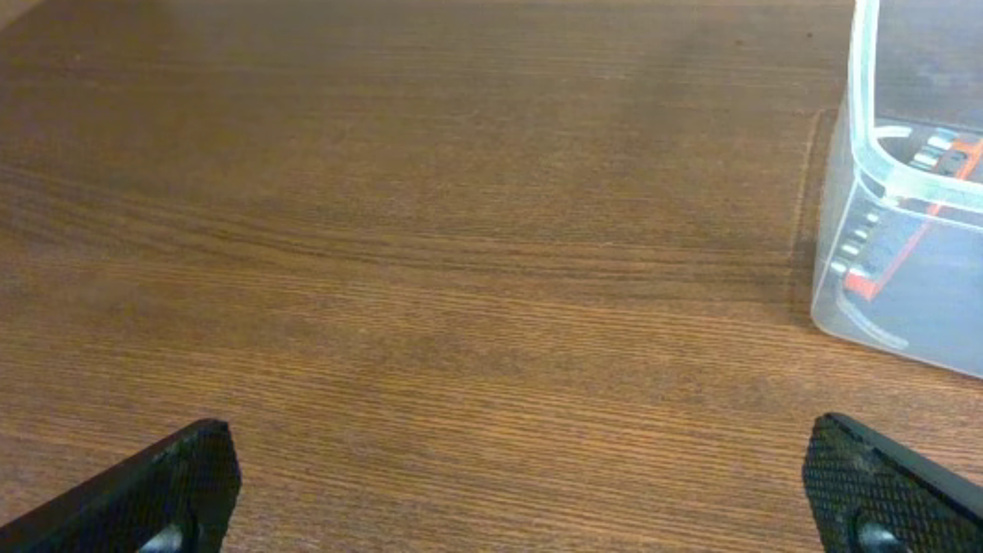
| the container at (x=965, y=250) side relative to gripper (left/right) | Right |
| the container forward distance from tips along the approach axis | 93 mm |
